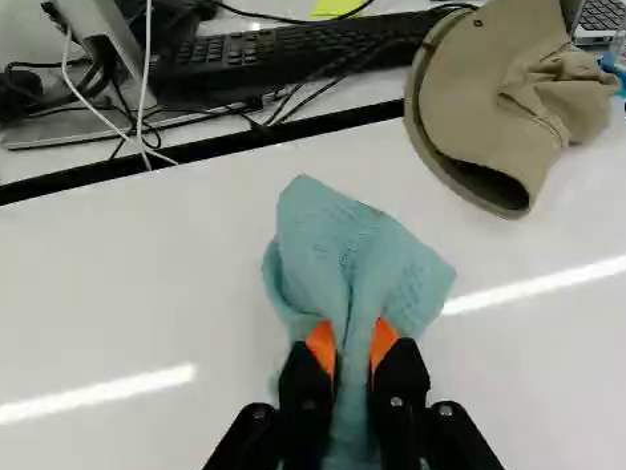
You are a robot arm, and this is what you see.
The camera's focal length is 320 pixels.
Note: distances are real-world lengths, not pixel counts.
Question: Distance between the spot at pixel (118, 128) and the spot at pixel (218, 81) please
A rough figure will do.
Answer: Roughly 12 cm.

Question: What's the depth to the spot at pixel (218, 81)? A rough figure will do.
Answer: It's about 41 cm away.

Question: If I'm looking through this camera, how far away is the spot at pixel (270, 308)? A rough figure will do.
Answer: Around 24 cm.

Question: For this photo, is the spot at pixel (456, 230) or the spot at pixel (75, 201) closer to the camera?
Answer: The spot at pixel (456, 230) is closer.

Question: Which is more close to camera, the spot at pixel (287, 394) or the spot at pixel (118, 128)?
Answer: Pretty sure it's the spot at pixel (287, 394).

